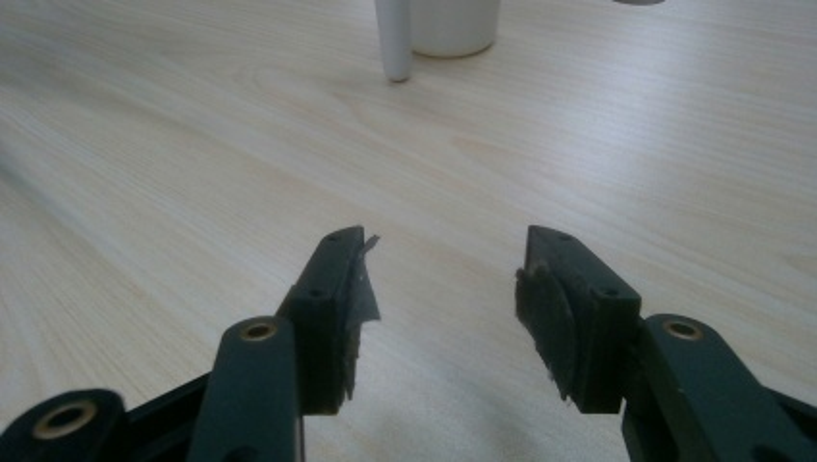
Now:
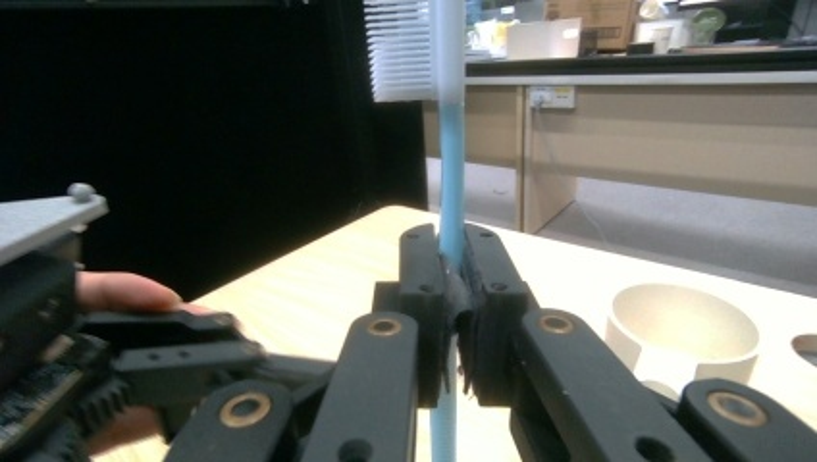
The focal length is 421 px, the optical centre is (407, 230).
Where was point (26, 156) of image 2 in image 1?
out of view
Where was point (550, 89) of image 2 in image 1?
out of view
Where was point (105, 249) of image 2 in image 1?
out of view
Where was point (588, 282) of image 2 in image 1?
out of view
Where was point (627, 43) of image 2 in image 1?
out of view
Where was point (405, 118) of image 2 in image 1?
out of view
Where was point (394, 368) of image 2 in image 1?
on the gripper
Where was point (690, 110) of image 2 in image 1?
out of view
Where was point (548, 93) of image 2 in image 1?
out of view
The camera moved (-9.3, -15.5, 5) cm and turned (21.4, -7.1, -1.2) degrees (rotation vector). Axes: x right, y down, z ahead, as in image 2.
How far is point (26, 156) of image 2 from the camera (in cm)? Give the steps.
Match in image 1: out of view, so can't triangulate
Depth ≈ 98.8 cm
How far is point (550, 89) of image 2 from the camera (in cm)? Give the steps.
Match in image 1: out of view, so can't triangulate
Depth ≈ 151.7 cm
